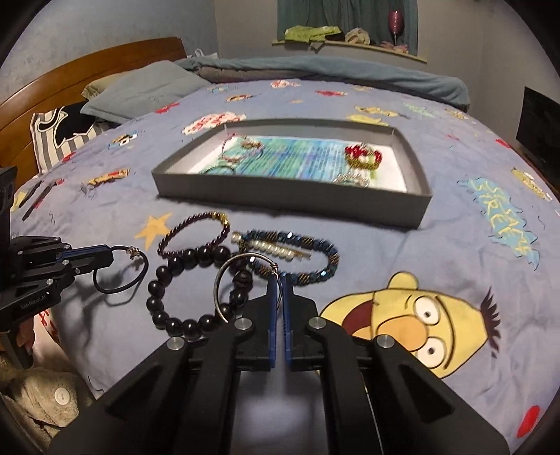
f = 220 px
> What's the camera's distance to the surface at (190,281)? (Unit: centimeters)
Roughly 16.0 cm.
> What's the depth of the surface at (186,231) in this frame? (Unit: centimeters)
19.5 cm or so.
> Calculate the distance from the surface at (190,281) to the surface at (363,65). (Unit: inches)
approx 50.9 in
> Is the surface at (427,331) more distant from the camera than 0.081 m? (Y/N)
Y.
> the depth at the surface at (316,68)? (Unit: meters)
It's 0.923 m away.
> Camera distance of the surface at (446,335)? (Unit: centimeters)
The depth is 9.8 cm.
